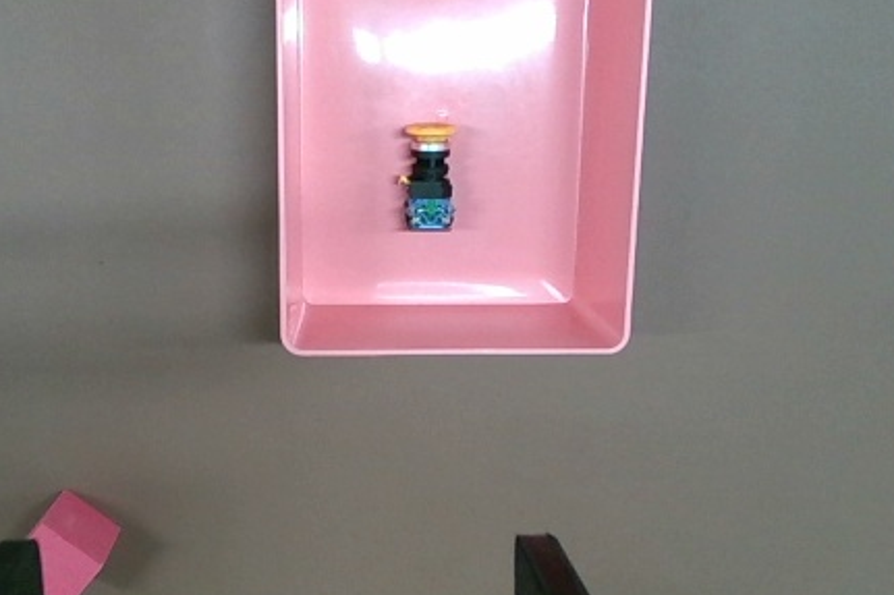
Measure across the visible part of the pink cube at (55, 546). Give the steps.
Physical size: about 5.9 cm
Edge pixels: (34, 531), (94, 575)
Size in pixels = sqrt((94 - 34)^2 + (575 - 531)^2) = 74 px
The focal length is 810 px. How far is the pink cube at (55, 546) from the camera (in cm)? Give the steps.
Depth = focal length * physical size / size in pixels = 810 * 5.9 / 74 = 64.6 cm
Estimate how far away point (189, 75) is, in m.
0.612
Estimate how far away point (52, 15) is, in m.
0.605
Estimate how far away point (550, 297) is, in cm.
64.1
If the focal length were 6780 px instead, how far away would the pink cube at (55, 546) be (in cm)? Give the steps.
Depth = focal length * physical size / size in pixels = 6780 * 5.9 / 74 = 540.6 cm
